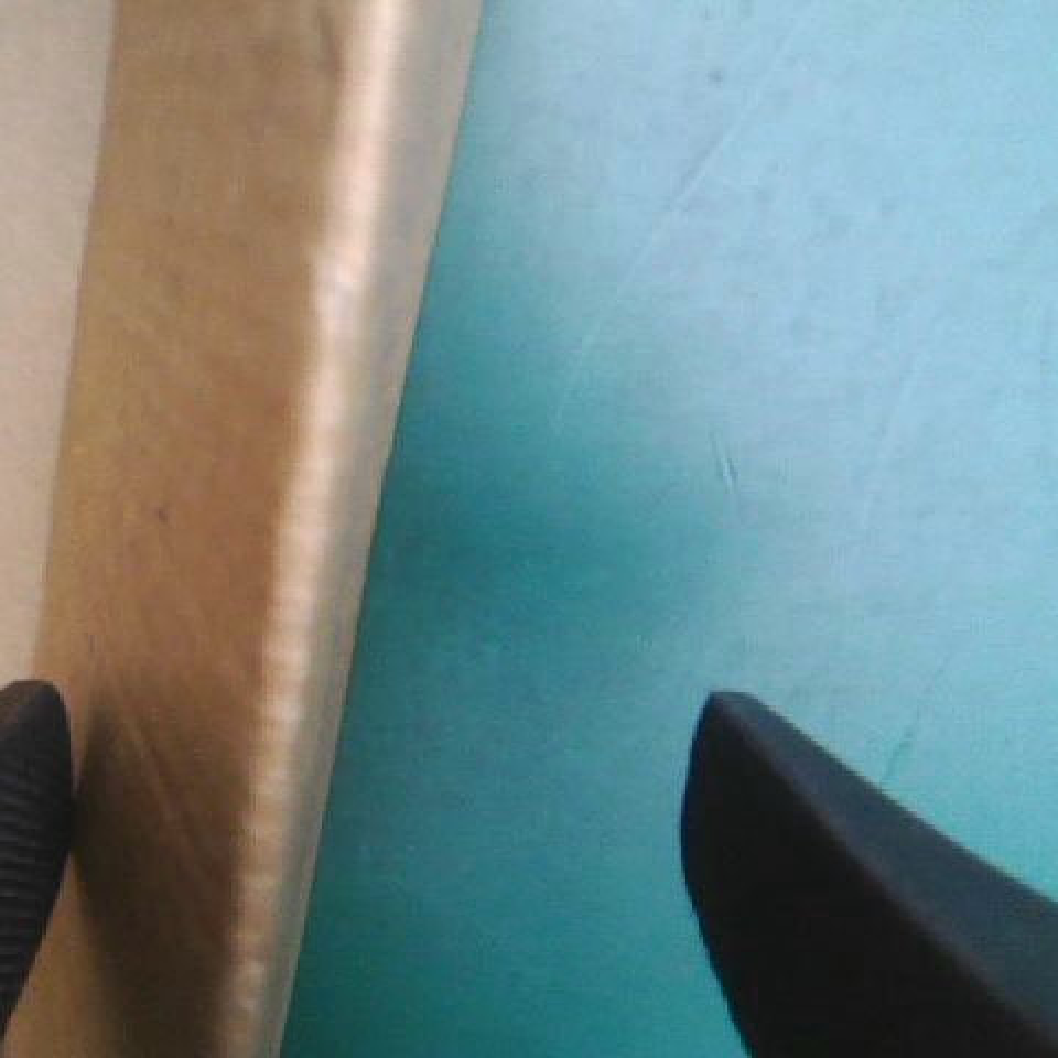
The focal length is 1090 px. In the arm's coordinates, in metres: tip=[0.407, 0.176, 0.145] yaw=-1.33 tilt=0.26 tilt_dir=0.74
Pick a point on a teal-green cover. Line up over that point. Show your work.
Teal-green cover: pixel (739, 408)
Where the gripper would land: (420, 623)
Error right in the image ≈ 0.048 m
Error up in the image ≈ 0.037 m
Image right, in the arm's axes = (cos(yaw), sin(yaw)) = (cos(-1.33), sin(-1.33)) = (0.238, -0.971)
Image up, in the arm's axes = (-sin(yaw), cos(yaw)) = (0.971, 0.238)
Move = error right × image right + error up × image up = 0.048 × (0.238, -0.971) + 0.037 × (0.971, 0.238) = (0.047, -0.038) m
New position = tip + move = (0.407, 0.176) + (0.047, -0.038) = (0.454, 0.138) m
Distance to move = √(0.047² + (-0.038)²) = 0.060 m
Lined up before moving (within 0.02 m)? 0.060 ≥ 0.02, so no
